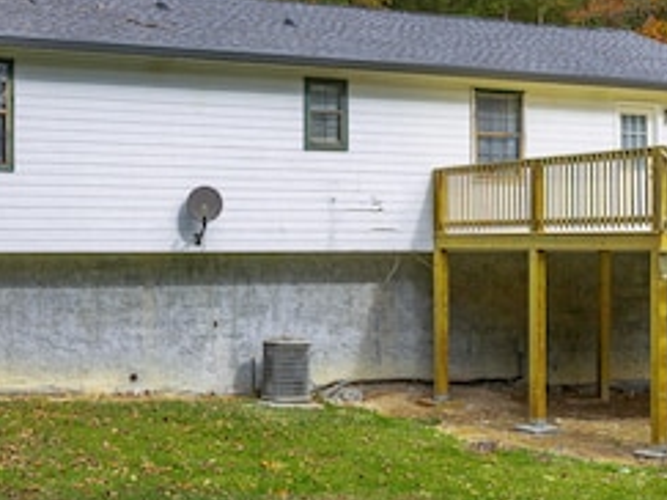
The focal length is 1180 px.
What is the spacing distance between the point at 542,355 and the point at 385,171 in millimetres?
3317

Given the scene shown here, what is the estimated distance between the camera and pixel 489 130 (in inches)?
666

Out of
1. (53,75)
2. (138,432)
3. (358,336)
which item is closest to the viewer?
(138,432)

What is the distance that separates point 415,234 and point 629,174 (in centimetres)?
393

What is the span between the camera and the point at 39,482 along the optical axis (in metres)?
8.62

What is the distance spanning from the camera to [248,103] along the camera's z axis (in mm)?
14971

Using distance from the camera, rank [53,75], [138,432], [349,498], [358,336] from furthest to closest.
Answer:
1. [358,336]
2. [53,75]
3. [138,432]
4. [349,498]

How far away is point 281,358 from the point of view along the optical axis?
587 inches

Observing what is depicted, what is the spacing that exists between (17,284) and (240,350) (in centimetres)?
304

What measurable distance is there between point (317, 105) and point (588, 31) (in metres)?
7.45

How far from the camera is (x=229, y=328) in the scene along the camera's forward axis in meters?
15.3

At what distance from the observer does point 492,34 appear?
61.7ft

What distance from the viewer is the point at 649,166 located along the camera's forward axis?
41.9ft

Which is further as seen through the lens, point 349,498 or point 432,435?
point 432,435

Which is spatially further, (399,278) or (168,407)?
(399,278)

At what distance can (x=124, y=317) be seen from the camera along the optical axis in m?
14.6

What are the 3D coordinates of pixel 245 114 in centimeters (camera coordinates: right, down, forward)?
(-113, -174, 1496)

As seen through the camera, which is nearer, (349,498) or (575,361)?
(349,498)

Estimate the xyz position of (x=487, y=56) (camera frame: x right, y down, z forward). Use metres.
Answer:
(2.21, -2.80, 16.95)

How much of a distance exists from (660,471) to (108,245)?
6.79 metres

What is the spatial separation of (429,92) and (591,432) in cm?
526

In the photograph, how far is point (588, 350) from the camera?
18.2m

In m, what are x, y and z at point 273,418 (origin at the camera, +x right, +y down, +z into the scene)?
(-0.66, 1.80, 12.79)
